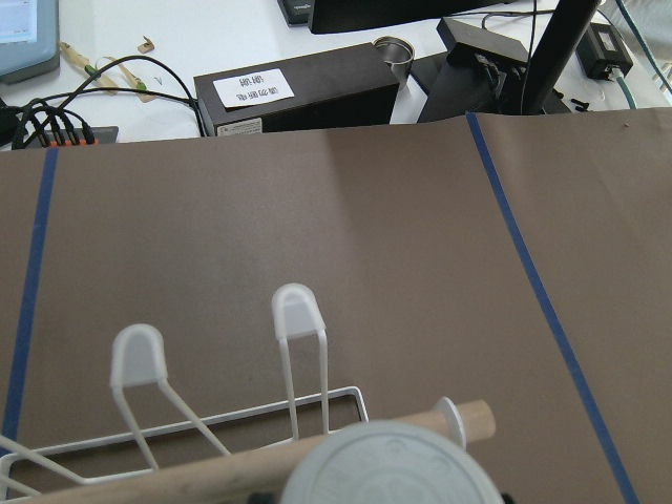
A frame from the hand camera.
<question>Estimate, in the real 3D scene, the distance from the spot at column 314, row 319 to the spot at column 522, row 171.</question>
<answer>34.6 cm</answer>
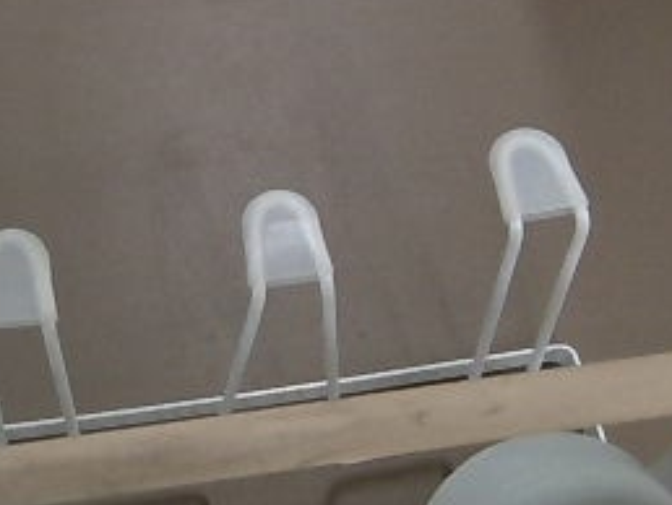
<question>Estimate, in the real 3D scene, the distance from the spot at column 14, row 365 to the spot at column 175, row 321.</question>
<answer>6.2 cm</answer>
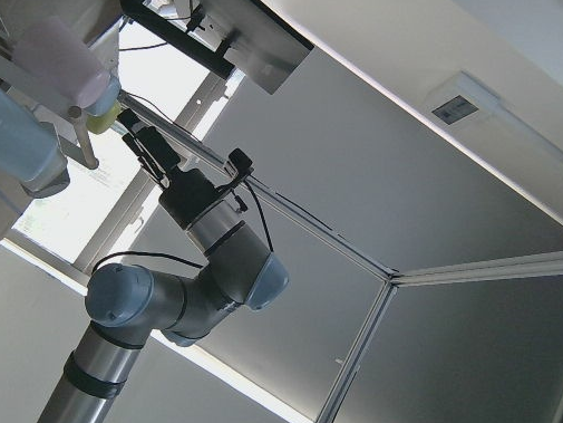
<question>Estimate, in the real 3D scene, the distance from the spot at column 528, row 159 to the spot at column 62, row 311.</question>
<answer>238.6 cm</answer>
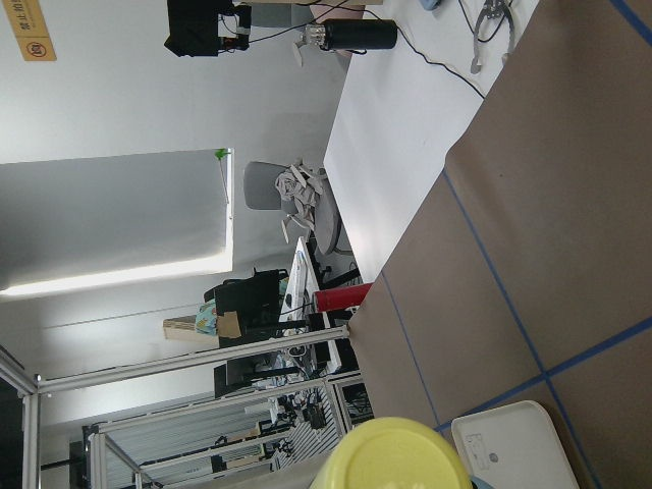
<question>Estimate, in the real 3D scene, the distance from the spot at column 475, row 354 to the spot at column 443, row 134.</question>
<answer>48.6 cm</answer>
